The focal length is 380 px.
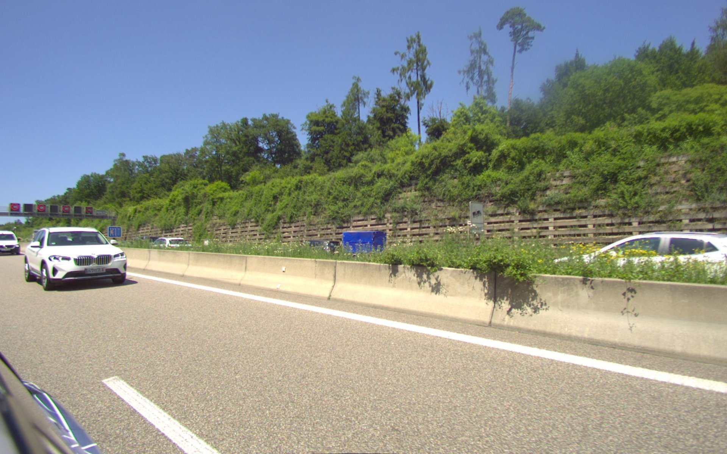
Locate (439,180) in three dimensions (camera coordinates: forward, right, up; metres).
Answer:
(33.19, 7.20, 3.89)

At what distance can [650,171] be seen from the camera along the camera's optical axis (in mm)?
23512

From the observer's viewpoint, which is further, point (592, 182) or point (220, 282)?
point (592, 182)

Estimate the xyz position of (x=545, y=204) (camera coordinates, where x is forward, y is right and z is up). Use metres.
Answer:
(26.89, 13.39, 1.44)

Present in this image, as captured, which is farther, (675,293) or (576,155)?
(576,155)

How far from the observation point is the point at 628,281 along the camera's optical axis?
4722 millimetres

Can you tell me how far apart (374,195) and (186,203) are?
4238 cm

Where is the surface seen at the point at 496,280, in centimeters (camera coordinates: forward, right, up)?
(581, 213, -82)

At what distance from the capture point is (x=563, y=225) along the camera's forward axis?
26.0 meters

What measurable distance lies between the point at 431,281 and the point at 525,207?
2382cm

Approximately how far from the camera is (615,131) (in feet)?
83.2

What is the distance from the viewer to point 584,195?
82.9 feet

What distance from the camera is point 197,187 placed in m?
64.3

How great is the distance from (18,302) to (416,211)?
28.6m

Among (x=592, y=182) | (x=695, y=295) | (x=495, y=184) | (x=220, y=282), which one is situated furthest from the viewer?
(x=495, y=184)

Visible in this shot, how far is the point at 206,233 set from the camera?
59.6 meters

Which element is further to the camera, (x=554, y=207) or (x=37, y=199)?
(x=37, y=199)

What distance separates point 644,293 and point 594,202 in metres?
23.8

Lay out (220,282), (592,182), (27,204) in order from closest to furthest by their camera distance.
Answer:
(220,282) < (592,182) < (27,204)

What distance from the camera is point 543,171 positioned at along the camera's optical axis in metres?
27.8

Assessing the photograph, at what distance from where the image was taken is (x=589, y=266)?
5.62 metres

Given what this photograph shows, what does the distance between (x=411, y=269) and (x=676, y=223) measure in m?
23.1

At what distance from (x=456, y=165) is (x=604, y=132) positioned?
35.4 ft
